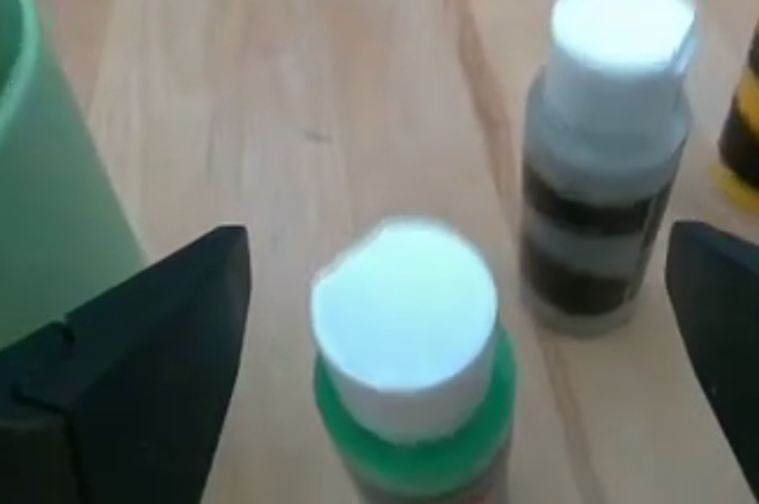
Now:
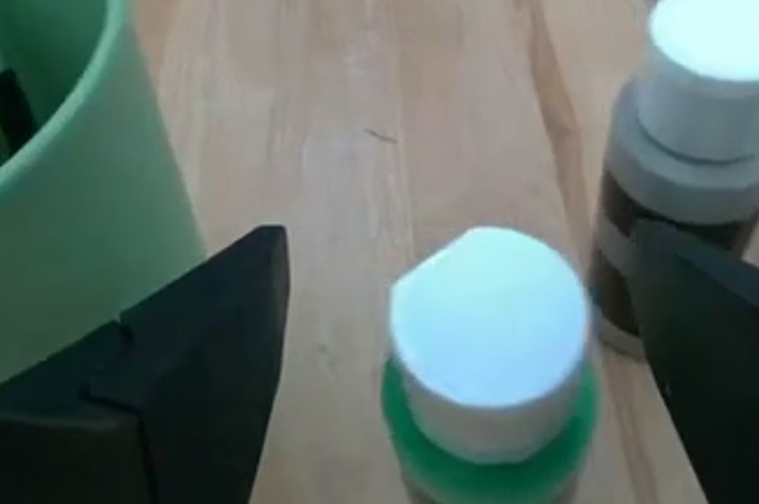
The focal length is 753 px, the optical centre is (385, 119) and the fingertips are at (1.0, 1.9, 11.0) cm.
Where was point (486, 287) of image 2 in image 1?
[400, 279]
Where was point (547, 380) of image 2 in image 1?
[462, 360]
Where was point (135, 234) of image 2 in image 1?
[68, 245]
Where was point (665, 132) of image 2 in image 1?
[572, 120]
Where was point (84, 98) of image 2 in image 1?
[4, 120]
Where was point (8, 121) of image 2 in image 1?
out of view
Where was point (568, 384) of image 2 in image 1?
[483, 362]
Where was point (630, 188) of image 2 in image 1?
[545, 175]
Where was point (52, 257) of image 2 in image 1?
out of view
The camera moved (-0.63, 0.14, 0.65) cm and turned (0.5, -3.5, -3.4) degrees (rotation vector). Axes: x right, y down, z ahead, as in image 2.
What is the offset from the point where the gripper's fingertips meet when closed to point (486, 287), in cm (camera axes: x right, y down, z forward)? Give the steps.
In image 1: (400, 279)
Lens distortion: small
Without the rotation = (400, 279) rotated by (-0.5, 3.5, 3.4) degrees = (436, 288)
Shift in x = 436 - 486 = -50 px
Pixels from centre = 436 - 385 = 51 px
Depth = (focal length * move right - pixels from centre * move ahead) / shift = (753 * (-0.63) - 51 * 0.65) / (-50) = (-474.39 - 33.15) / (-50) = -507.54 / (-50) = 10.2 cm
Right of the camera = (x - centre x) * depth / focal length = (486 - 385) * 10.2 / 753 = 1.4 cm
Down from the camera = (y - centre y) * depth / focal length = (287 - 119) * 10.2 / 753 = 2.3 cm
From the fingertips = (right, down, depth) - fingertips = (1.4, 2.3, 10.2) - (1.0, 1.9, 11.0) = (0.4, 0.4, -0.8) cm
Would closing now pinch that exact spot? yes
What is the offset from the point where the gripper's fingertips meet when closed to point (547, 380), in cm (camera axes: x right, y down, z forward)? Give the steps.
In image 1: (462, 360)
Lens distortion: small
Without the rotation = (462, 360) rotated by (-0.5, 3.5, 3.4) degrees = (494, 375)
Shift in x = 494 - 547 = -53 px
Pixels from centre = 494 - 385 = 109 px
Depth = (focal length * move right - pixels from centre * move ahead) / shift = (753 * (-0.63) - 109 * 0.65) / (-53) = (-474.39 - 70.85) / (-53) = -545.24 / (-53) = 10.3 cm
Right of the camera = (x - centre x) * depth / focal length = (547 - 385) * 10.3 / 753 = 2.2 cm
Down from the camera = (y - centre y) * depth / focal length = (380 - 119) * 10.3 / 753 = 3.6 cm
From the fingertips = (right, down, depth) - fingertips = (2.2, 3.6, 10.3) - (1.0, 1.9, 11.0) = (1.2, 1.7, -0.7) cm
Would closing now pinch that exact spot? maybe
